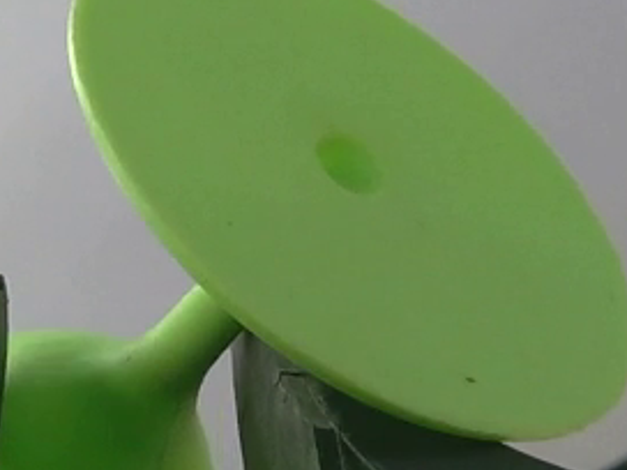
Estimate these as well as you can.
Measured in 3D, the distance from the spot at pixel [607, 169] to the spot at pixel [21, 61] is 0.517 meters.
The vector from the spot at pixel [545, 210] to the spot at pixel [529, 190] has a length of 0.004 meters.
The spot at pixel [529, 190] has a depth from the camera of 0.139 meters.
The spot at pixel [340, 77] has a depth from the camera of 0.134 meters.
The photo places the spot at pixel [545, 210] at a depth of 0.137 meters.
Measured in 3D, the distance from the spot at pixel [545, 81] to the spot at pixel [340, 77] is 0.681 meters.
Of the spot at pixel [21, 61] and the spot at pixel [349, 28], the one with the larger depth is the spot at pixel [21, 61].
